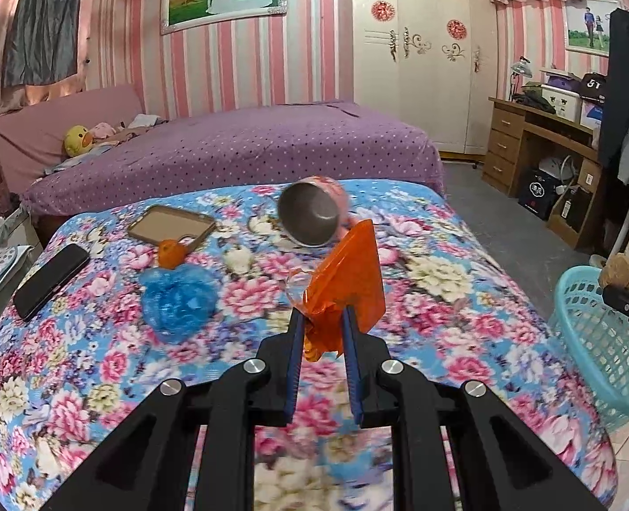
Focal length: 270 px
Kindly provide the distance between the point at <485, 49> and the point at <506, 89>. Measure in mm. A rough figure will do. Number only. 463
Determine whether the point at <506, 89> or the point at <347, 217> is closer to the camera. point at <347, 217>
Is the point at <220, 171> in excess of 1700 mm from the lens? nope
